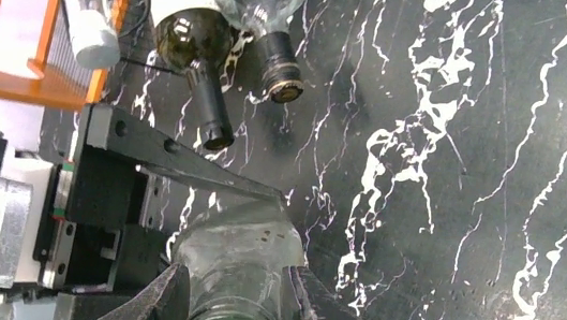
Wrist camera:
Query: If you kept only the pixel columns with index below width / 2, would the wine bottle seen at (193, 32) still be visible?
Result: yes
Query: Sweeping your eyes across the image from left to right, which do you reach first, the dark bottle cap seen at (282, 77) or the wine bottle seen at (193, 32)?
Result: the wine bottle
